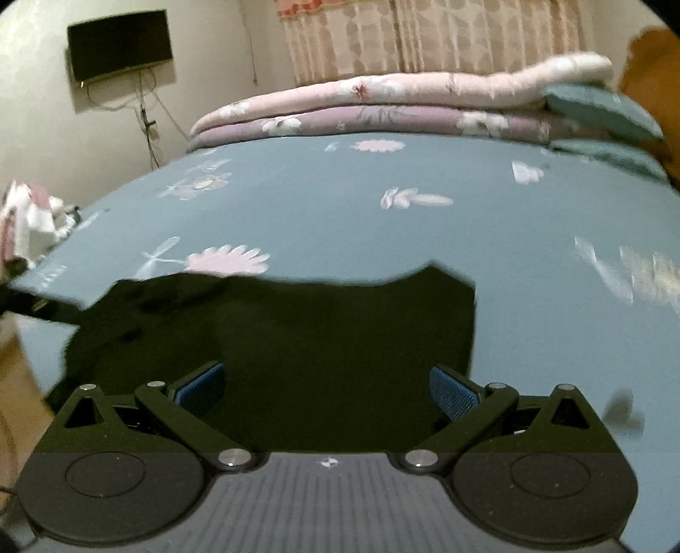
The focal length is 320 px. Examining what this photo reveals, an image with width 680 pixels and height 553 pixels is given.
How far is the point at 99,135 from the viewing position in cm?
128.0

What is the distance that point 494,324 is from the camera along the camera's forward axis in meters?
0.228

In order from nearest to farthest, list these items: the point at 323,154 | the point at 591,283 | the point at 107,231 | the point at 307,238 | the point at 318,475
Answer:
1. the point at 318,475
2. the point at 591,283
3. the point at 307,238
4. the point at 107,231
5. the point at 323,154

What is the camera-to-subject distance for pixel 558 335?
0.203 metres

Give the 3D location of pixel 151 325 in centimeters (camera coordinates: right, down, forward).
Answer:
(-14.8, 2.7, 23.3)

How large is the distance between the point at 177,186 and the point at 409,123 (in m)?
0.712

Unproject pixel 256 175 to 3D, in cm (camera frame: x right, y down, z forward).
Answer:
(-16.9, -26.7, 67.9)

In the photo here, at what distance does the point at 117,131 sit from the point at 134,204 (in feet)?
3.915

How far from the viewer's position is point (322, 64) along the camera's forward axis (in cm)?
210.3

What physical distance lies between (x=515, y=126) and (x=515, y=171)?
1.220 ft

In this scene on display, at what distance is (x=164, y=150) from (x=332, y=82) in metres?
1.292

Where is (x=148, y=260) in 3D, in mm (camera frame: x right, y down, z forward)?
(-270, -48, 417)

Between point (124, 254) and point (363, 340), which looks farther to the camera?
point (124, 254)

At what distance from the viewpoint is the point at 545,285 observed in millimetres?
250

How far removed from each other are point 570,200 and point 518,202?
113 mm

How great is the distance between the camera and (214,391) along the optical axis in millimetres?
114

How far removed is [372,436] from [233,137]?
136.8 cm

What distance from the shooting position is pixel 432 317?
0.219 meters

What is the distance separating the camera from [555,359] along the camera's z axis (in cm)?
18.7

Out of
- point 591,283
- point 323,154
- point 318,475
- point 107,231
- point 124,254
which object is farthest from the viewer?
point 323,154

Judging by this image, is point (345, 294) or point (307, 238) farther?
point (307, 238)

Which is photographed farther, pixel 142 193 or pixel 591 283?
pixel 142 193

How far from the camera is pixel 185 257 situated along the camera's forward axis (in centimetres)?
40.5
